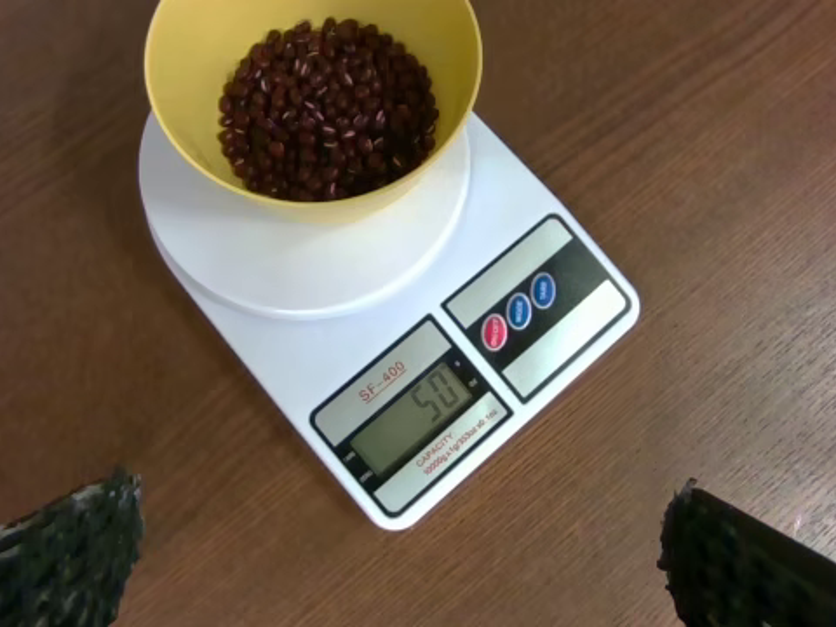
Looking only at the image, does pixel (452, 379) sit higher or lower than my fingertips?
Higher.
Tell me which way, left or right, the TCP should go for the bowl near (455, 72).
Right.
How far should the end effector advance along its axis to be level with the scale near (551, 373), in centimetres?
13.8 centimetres.
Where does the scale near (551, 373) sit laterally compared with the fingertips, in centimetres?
6.1 centimetres to the right.
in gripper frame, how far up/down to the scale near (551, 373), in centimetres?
5.8 centimetres down.
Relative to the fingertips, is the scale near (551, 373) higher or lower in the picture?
Higher.
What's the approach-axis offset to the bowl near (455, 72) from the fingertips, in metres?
0.169 metres.
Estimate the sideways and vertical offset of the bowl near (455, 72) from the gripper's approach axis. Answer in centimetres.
1.7 centimetres to the right, 6.0 centimetres up.
